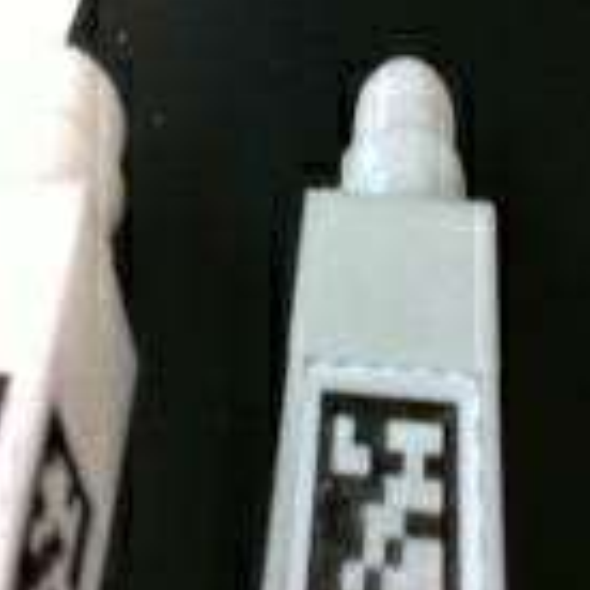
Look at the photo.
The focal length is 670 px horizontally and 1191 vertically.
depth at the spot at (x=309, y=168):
0.152 metres.
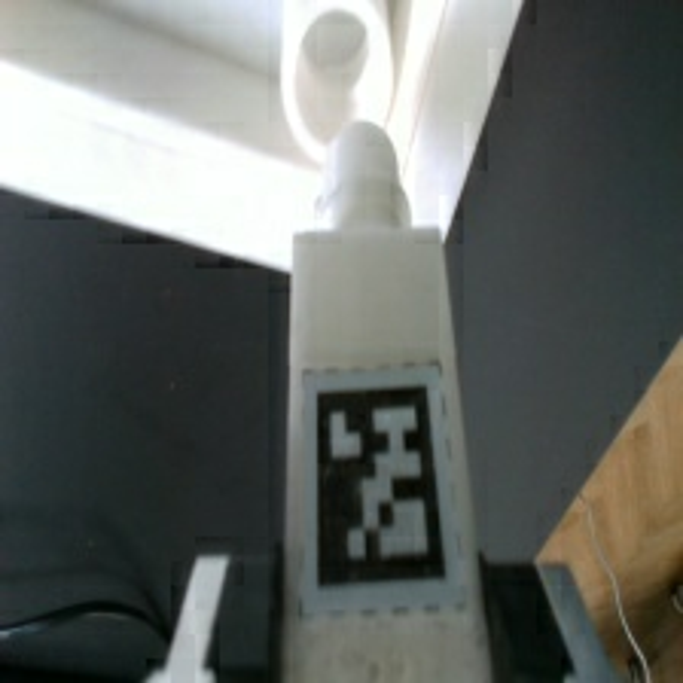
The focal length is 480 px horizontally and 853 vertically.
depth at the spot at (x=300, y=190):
0.165 metres.
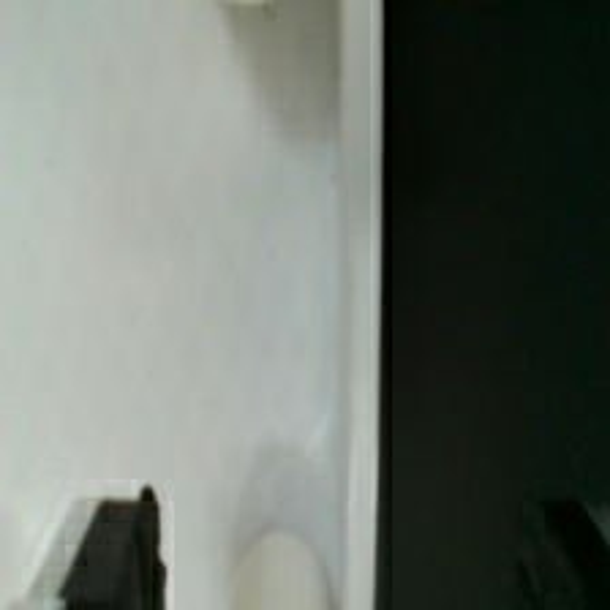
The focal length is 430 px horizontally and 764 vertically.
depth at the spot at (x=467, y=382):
0.152 metres.
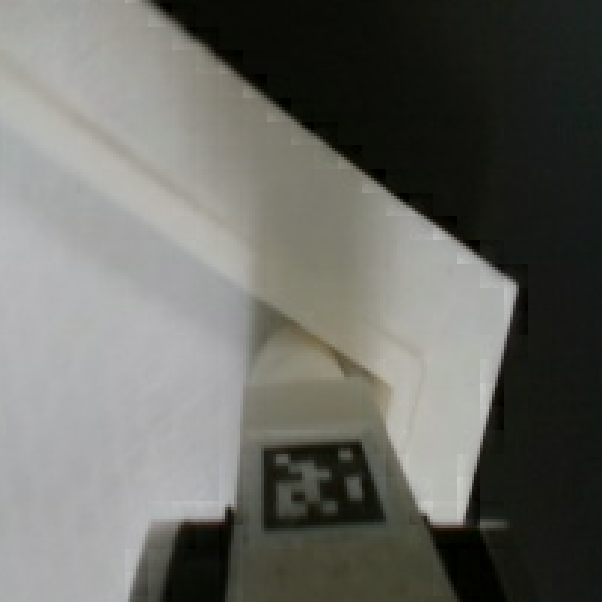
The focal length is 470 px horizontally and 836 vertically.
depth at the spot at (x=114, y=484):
0.147 metres.
